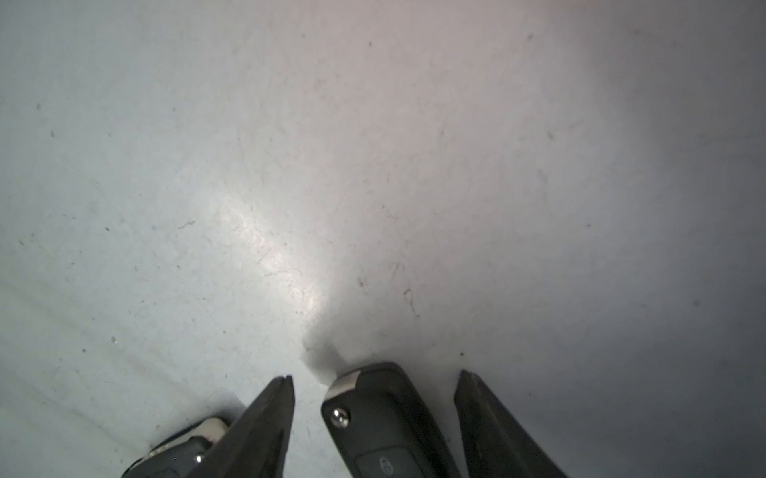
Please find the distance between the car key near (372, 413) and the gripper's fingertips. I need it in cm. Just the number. 0.7
